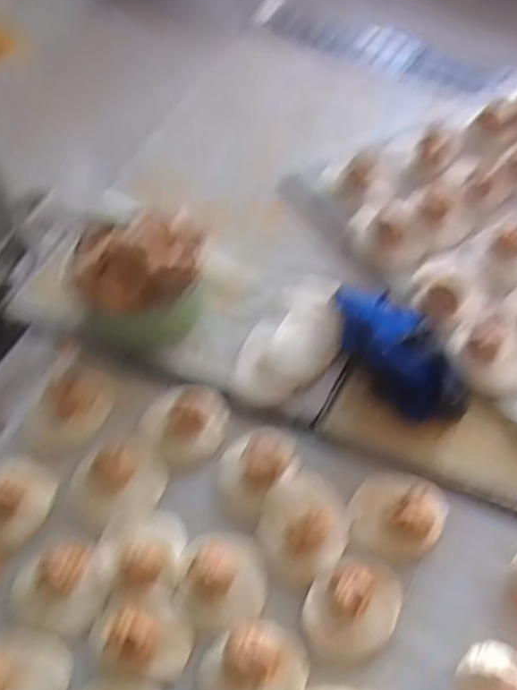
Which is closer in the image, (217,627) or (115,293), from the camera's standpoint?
(217,627)

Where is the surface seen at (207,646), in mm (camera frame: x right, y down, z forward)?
(-49, 274, 566)

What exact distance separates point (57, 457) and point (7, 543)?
0.117 m

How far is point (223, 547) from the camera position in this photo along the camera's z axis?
0.609 m

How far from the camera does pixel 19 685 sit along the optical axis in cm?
55.2

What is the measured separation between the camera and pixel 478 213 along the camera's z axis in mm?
881

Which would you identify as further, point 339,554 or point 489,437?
point 489,437

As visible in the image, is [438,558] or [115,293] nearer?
[438,558]

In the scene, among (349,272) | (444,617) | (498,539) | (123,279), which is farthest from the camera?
(349,272)

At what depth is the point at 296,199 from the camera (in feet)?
3.074

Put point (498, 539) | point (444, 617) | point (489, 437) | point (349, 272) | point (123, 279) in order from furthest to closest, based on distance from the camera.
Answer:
point (349, 272) > point (123, 279) > point (489, 437) > point (498, 539) > point (444, 617)

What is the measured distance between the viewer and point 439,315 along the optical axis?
2.460ft

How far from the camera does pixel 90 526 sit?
26.14 inches

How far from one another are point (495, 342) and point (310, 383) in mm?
206

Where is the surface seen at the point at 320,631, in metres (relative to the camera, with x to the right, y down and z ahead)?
(0.055, 0.261, 0.560)

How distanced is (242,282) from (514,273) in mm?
327

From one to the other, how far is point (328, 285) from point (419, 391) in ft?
0.636

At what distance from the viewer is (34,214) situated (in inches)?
69.70

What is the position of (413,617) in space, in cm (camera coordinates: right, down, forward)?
(14.1, 24.7, 54.9)

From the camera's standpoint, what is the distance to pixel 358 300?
75.4 centimetres

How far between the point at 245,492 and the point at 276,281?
293 mm

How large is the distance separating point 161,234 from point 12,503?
0.316 meters

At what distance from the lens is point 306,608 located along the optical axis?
0.574 meters
